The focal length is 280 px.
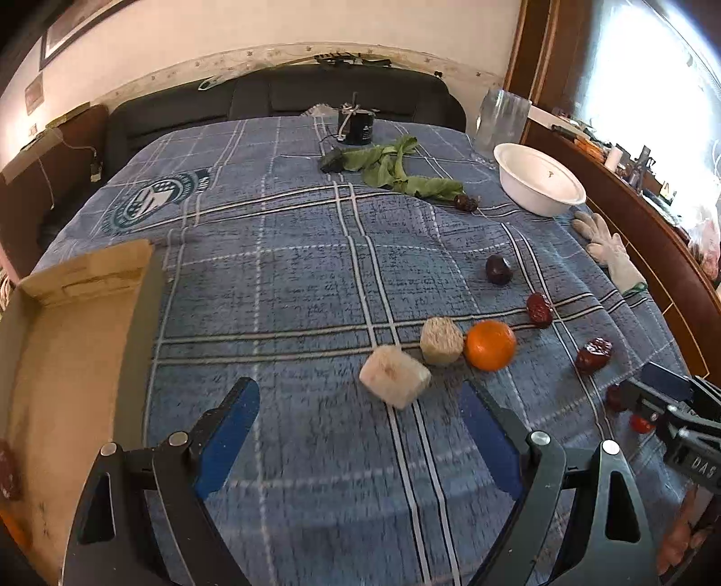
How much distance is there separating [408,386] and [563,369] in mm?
137

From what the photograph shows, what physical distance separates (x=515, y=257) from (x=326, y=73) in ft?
3.89

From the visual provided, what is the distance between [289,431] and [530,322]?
188 mm

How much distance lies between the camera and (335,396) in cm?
14.3

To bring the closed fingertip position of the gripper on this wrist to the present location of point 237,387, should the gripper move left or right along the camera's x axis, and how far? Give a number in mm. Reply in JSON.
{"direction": "left", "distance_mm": 47}

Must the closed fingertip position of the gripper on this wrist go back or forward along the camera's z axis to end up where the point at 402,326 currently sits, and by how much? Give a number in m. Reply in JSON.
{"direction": "forward", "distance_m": 0.046}

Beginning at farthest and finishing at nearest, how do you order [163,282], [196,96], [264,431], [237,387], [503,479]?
[196,96], [163,282], [264,431], [237,387], [503,479]

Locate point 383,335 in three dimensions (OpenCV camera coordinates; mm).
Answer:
(15, 20, 171)

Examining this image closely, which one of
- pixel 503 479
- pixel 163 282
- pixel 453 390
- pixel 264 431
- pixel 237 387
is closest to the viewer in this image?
pixel 503 479

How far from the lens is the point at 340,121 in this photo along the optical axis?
0.36 m

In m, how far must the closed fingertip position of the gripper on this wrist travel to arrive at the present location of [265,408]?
0.05

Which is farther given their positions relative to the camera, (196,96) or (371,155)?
(196,96)

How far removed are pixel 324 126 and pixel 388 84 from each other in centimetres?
82.6

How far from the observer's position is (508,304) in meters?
0.20

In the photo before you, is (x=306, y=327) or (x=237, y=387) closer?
(x=237, y=387)

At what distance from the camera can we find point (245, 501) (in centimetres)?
10.0

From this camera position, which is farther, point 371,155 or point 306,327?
point 371,155

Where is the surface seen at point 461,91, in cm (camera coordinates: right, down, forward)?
(54.2, -112.2, 107.3)

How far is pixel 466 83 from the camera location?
3.415ft

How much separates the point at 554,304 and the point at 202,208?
35.0 cm

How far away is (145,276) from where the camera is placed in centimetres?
13.6

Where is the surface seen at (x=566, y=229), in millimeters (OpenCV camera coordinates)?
(296, -106, 306)

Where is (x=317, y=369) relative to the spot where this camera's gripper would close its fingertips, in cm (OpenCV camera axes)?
(-2.3, 0.2, 2.1)

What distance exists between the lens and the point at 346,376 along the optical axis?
152 millimetres

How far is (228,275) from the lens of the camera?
187 mm

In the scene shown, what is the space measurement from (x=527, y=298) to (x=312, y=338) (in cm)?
17.8

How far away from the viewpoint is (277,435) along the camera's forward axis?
12.5 centimetres
